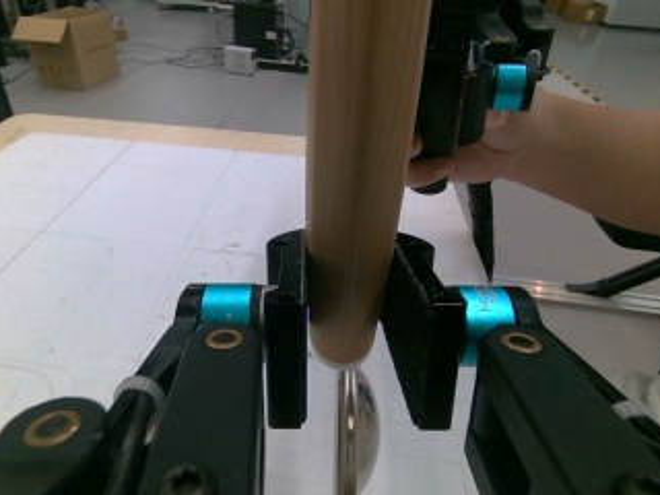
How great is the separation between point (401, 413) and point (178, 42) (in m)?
3.674

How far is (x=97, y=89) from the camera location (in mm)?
2469

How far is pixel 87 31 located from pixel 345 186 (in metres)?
2.928

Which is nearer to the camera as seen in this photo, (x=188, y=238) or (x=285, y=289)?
(x=285, y=289)

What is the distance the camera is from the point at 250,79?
2.834 m

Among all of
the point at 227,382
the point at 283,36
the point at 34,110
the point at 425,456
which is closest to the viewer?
the point at 227,382

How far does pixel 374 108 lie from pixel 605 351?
1420 mm

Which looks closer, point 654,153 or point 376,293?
point 376,293

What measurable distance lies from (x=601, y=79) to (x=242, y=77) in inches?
95.00

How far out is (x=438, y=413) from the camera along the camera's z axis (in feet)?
0.279

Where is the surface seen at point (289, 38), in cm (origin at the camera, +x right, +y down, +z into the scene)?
(-27.2, -139.9, 297.1)

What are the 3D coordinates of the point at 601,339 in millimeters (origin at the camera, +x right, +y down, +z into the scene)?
(754, 256, 1289)

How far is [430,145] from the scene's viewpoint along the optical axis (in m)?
0.216

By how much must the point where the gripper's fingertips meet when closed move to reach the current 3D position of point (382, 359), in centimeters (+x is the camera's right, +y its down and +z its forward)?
(3.1, 6.5, 17.7)

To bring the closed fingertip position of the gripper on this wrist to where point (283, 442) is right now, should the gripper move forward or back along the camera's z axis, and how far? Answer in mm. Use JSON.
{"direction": "forward", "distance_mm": 124}

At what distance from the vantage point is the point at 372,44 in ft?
0.231

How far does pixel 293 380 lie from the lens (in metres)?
0.081

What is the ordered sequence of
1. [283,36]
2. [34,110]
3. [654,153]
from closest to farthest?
[654,153]
[34,110]
[283,36]

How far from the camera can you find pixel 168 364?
0.236 ft

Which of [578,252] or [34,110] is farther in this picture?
[34,110]

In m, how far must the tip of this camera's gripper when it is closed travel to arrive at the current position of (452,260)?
0.292

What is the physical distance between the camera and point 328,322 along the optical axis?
98mm

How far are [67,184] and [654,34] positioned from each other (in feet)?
18.621

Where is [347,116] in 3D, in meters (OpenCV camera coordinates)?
(0.003, -0.022, 0.076)

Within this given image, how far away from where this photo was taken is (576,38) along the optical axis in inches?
164.10

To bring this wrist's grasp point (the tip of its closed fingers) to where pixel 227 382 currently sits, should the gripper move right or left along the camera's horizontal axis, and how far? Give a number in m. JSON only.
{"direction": "left", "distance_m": 0.017}
